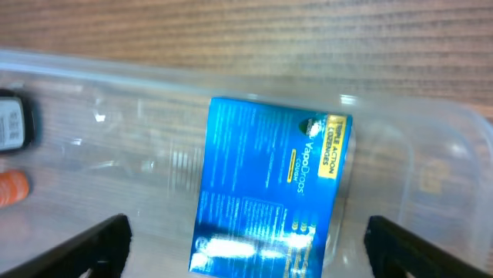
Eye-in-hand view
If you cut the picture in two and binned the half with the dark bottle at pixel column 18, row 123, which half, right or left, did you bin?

left

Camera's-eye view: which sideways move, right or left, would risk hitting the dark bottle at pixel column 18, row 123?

left

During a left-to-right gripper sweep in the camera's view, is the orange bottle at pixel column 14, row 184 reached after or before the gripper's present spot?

before

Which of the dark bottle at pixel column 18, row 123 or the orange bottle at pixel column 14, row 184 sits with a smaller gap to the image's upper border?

the dark bottle

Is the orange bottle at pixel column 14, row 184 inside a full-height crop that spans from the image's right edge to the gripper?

no

